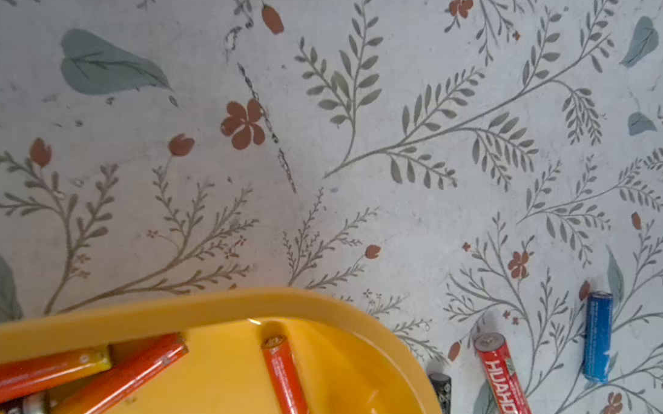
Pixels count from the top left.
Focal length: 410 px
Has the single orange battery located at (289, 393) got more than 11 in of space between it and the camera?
Nope
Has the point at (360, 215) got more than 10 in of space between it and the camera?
Nope
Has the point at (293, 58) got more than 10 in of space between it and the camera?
Nope
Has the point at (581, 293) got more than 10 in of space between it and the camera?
Nope
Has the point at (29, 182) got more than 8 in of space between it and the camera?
Nope
